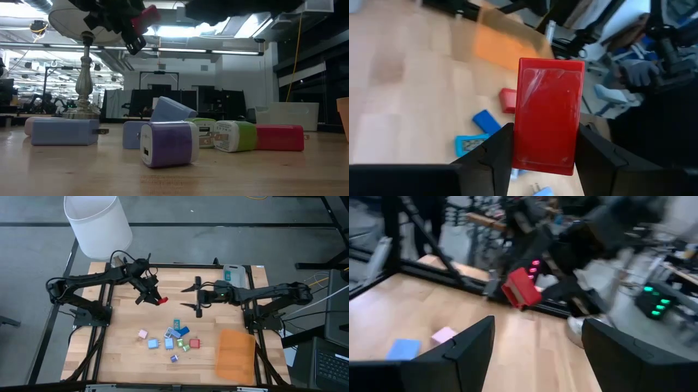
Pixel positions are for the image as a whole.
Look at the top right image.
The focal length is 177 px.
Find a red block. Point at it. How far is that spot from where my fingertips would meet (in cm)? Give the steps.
Where the fingertips would meet: pixel (541, 130), depth ≈ 11.0 cm
Red block: pixel (548, 115), depth ≈ 9.4 cm
Forward = object depth - fingertip depth = 9.4 - 11.0 = -1.6 cm
Right of the fingertips ≈ 0.2 cm
Down from the fingertips ≈ -1.1 cm
Total distance = √(forward² + right² + down²) = √((-1.6)² + 0.2² + (-1.1)²) = 2.0 cm
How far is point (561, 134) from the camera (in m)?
0.093
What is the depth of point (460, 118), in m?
0.347
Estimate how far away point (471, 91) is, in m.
0.402
